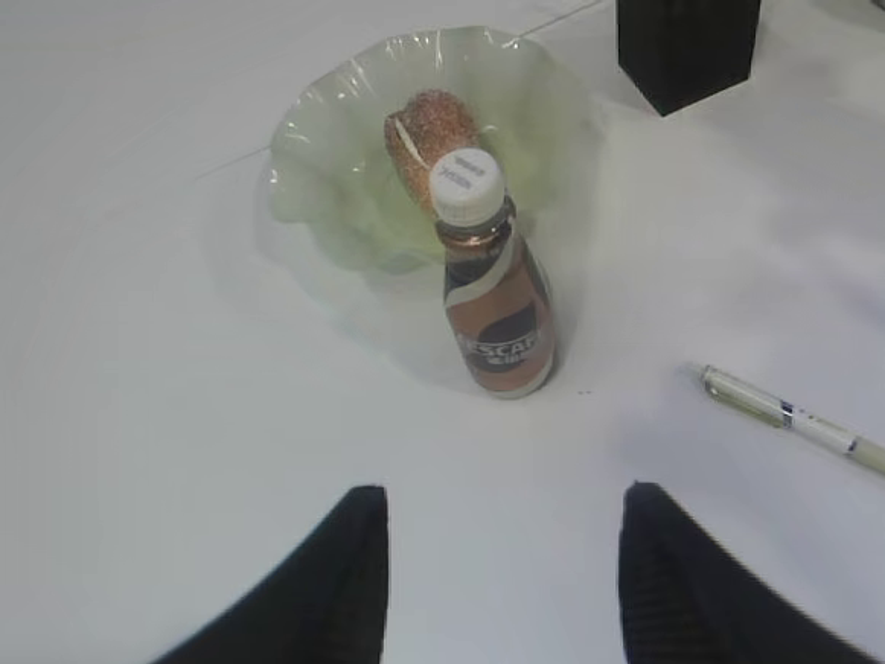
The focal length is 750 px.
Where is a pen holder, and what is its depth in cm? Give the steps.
Location: (684, 46)
Edges: (617, 58), (753, 58)
Apparent size = 753 - 617 = 136 px
Physical size ≈ 9.7 cm
Depth = focal length * physical size / apparent size = 750 * 9.7 / 136 = 53.5 cm
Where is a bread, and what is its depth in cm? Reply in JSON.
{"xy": [419, 122], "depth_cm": 49.1}
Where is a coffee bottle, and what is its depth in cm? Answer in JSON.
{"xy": [495, 290], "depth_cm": 35.9}
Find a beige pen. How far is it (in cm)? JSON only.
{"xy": [830, 434], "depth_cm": 39.3}
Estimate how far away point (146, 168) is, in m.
0.613
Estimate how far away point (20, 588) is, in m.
0.440
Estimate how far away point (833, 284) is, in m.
0.448
